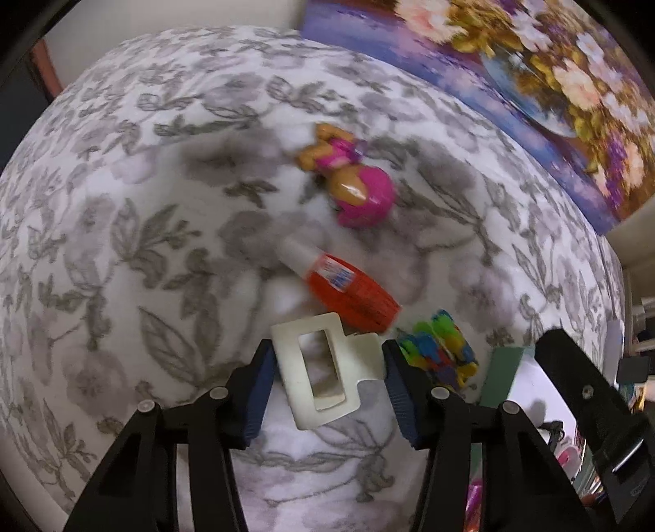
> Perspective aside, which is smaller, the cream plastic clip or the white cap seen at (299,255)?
white cap
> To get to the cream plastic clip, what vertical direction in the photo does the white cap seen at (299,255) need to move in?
down
